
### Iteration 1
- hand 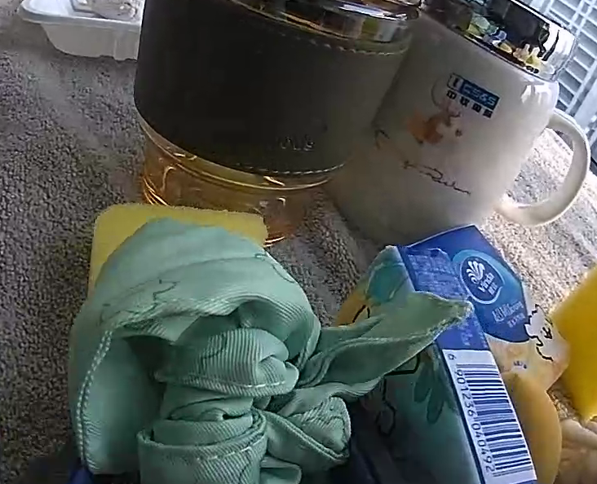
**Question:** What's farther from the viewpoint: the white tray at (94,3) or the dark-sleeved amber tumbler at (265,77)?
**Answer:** the white tray


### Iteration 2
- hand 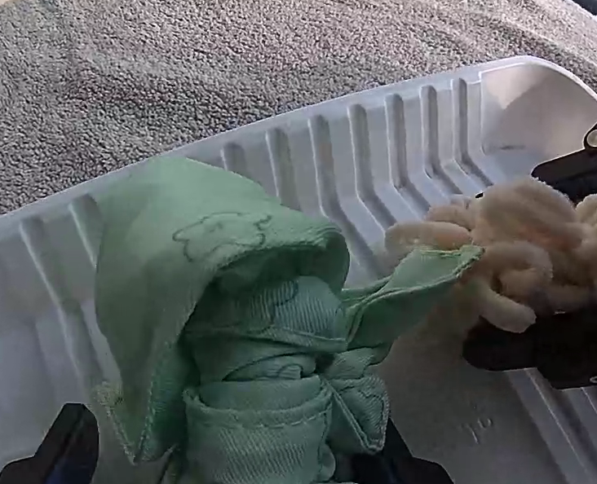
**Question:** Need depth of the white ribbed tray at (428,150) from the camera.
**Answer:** 17.9 centimeters

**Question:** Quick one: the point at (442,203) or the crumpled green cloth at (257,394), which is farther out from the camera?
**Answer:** the point at (442,203)


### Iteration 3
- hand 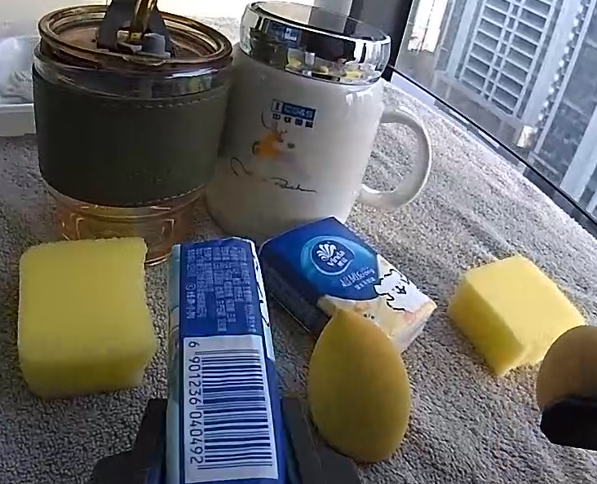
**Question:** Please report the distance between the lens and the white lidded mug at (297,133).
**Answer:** 23.2 centimeters

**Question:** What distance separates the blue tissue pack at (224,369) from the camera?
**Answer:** 10.3 centimeters

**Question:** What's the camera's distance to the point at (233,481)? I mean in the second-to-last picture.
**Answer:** 7.6 centimeters

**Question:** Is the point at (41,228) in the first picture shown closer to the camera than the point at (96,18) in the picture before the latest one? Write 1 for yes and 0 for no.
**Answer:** 1

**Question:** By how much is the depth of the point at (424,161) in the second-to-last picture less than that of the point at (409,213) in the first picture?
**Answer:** 2.9 centimeters

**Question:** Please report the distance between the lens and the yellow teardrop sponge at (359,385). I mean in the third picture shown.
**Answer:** 16.9 centimeters

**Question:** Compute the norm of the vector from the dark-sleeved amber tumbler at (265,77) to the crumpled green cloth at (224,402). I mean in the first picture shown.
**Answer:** 8.9 centimeters

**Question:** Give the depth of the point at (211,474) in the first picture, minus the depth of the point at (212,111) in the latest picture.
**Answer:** -12.4 centimeters

